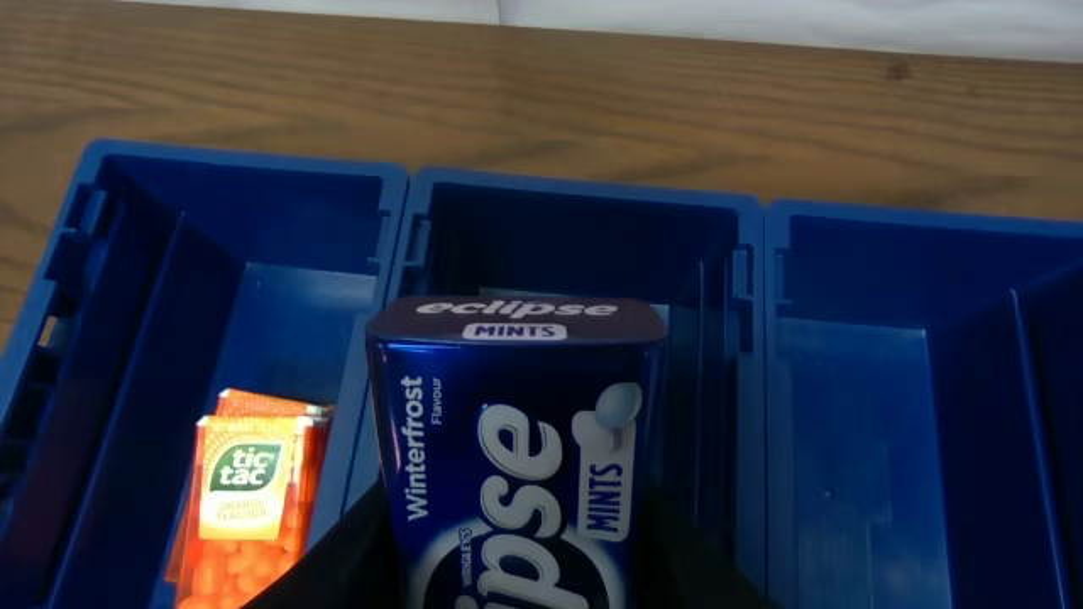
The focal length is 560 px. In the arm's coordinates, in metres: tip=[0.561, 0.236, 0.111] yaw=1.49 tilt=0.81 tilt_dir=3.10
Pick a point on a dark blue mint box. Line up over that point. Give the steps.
Dark blue mint box: pixel (515, 449)
Going straight down, the gripper lands at: (540, 479)
Gap right in the picture ≈ -0.001 m
Gap up in the picture ≈ 0.004 m
Picture right, in the arm's axes = (cos(yaw), sin(yaw)) = (cos(1.49), sin(1.49)) = (0.081, 0.997)
Picture up, in the arm's axes = (-sin(yaw), cos(yaw)) = (-0.997, 0.081)
Move = gap right × picture right + gap up × picture up = -0.001 × (0.081, 0.997) + 0.004 × (-0.997, 0.081) = (-0.004, -0.001) m
Goal = tip + move = (0.561, 0.236) + (-0.004, -0.001) = (0.557, 0.235) m
Length of the move = √((-0.004)² + (-0.001)²) = 0.004 m
Lined up to begin with (within 0.02 m)? 0.004 < 0.02, so yes
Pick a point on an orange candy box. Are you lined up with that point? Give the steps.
Orange candy box: pixel (254, 491)
Going straight down, the gripper lands at: (540, 479)
Gap right in the picture ≈ -0.089 m
Gap up in the picture ≈ -0.005 m
Picture right, in the arm's axes = (cos(yaw), sin(yaw)) = (cos(1.49), sin(1.49)) = (0.081, 0.997)
Picture up, in the arm's axes = (-sin(yaw), cos(yaw)) = (-0.997, 0.081)
Move = gap right × picture right + gap up × picture up = -0.089 × (0.081, 0.997) + (-0.005) × (-0.997, 0.081) = (-0.002, -0.089) m
Goal = tip + move = (0.561, 0.236) + (-0.002, -0.089) = (0.559, 0.147) m
Length of the move = √((-0.002)² + (-0.089)²) = 0.089 m
Lined up (within 0.02 m)? 0.089 ≥ 0.02, so no
